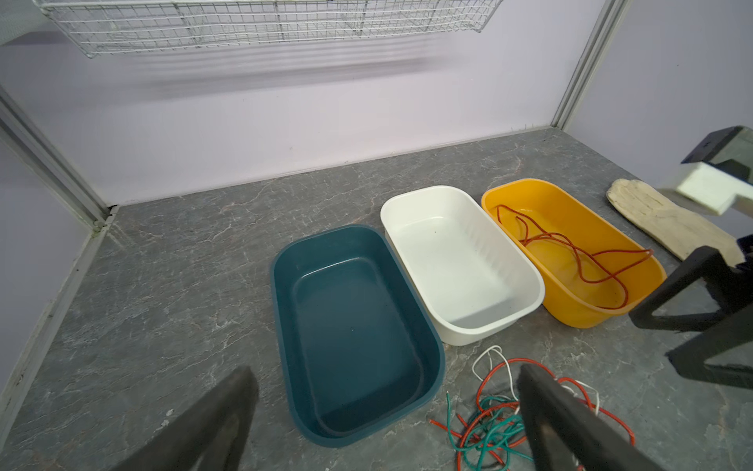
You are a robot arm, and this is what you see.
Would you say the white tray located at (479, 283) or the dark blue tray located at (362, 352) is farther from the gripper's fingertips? white tray
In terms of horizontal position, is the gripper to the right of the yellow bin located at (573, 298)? No.
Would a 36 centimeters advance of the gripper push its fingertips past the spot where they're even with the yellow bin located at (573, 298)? Yes.
